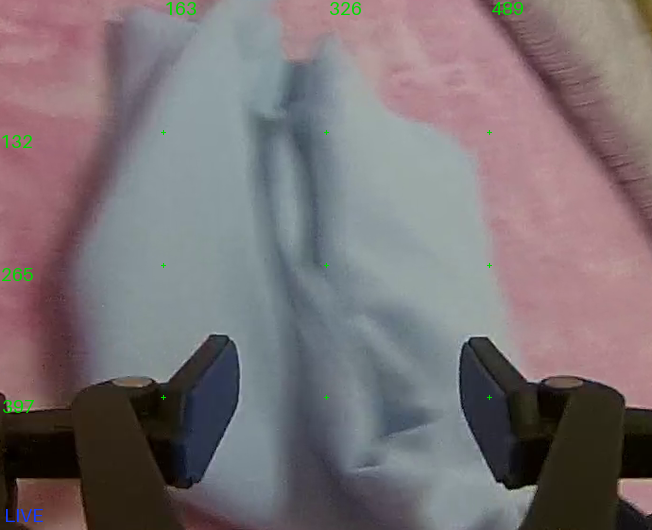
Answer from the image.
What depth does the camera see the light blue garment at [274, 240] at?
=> 269mm.
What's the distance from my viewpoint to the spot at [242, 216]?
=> 257mm.
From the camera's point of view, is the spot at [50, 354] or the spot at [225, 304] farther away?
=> The spot at [225, 304].
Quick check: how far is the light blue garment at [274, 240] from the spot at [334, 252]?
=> 25mm.
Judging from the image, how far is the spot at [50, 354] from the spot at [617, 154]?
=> 1114mm.
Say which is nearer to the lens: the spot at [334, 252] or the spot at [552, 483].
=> The spot at [552, 483].
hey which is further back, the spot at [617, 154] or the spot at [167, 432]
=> The spot at [617, 154].
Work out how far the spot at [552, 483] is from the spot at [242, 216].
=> 196mm.
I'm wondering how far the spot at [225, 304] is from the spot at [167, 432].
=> 138mm.
